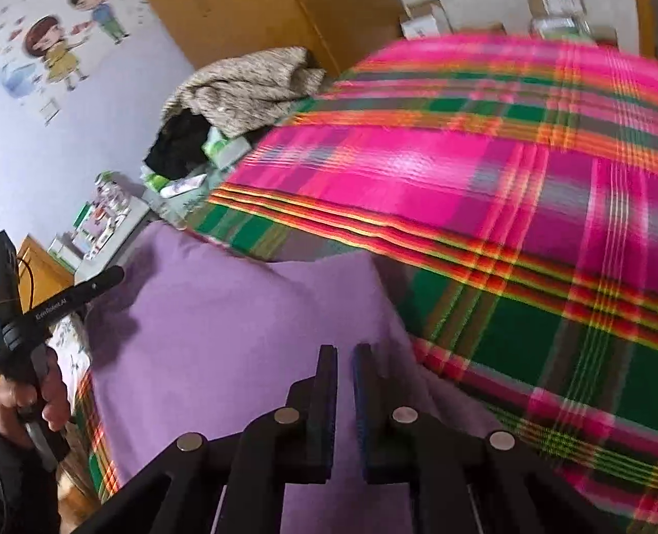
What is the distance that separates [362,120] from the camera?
291 mm

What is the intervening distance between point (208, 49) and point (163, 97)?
0.330 m

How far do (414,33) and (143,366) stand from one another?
132.3 centimetres

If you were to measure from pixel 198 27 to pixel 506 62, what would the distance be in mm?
1233

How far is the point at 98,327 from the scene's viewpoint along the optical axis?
261 millimetres

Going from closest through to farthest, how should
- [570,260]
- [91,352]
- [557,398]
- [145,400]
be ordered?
[557,398] < [570,260] < [145,400] < [91,352]

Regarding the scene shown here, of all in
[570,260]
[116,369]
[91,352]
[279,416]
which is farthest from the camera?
[91,352]

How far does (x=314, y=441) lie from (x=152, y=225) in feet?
1.054

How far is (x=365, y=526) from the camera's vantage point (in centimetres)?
8.6

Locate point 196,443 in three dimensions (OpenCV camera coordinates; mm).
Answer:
(-34, 43, 64)

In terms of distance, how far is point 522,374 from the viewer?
4.35 inches

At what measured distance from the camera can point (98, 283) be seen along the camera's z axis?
9.64 inches

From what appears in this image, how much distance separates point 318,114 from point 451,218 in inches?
9.69

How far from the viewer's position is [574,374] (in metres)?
0.098

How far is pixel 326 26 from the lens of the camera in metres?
0.763

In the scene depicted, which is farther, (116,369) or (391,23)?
(391,23)

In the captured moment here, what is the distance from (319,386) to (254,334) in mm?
79

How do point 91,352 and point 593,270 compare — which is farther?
point 91,352

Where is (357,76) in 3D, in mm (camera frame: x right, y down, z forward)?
(37, -264, 377)

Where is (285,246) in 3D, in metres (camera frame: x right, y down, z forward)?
(-0.032, -0.015, 0.227)

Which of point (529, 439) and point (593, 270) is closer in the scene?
point (529, 439)

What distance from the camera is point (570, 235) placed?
13.2cm

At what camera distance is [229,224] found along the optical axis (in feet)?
0.941
